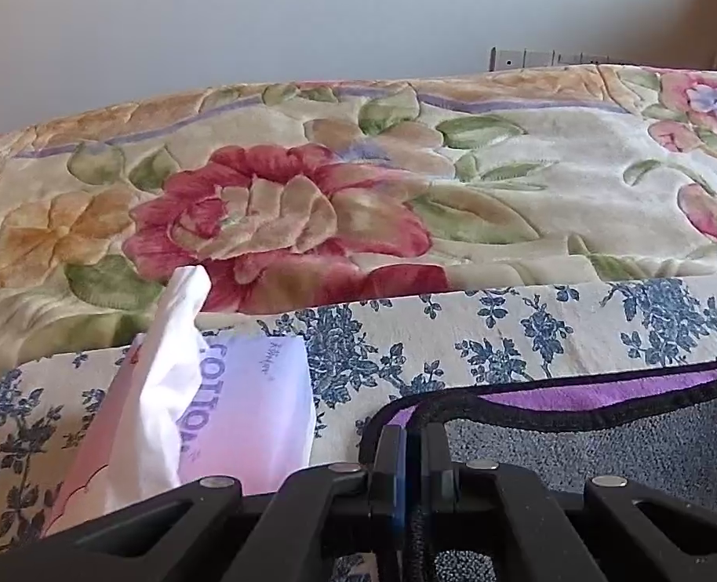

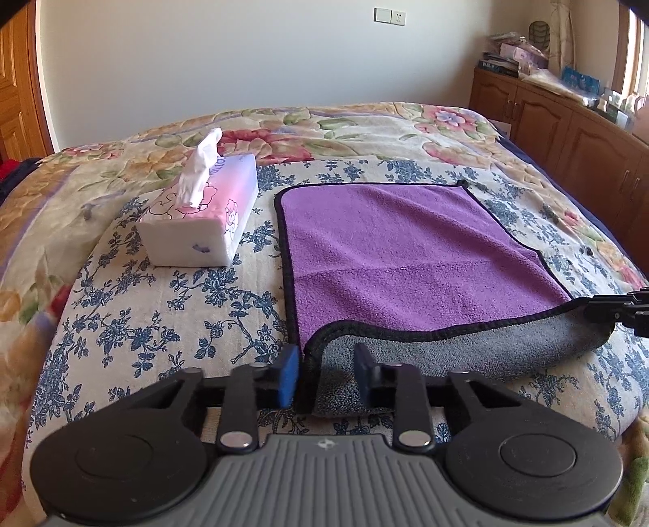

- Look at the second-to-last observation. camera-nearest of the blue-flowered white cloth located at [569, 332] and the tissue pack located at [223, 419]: the tissue pack
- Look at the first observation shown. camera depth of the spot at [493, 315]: 35.2 cm
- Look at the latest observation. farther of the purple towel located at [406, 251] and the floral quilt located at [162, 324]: the purple towel
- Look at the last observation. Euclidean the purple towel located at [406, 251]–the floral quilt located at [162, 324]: 23.0 cm
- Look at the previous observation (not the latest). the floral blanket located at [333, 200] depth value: 51.5 cm
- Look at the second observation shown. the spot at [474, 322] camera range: 22.4 cm
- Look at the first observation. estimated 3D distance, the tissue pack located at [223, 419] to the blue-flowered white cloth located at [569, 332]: 21.6 cm
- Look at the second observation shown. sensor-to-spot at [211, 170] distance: 29.6 cm
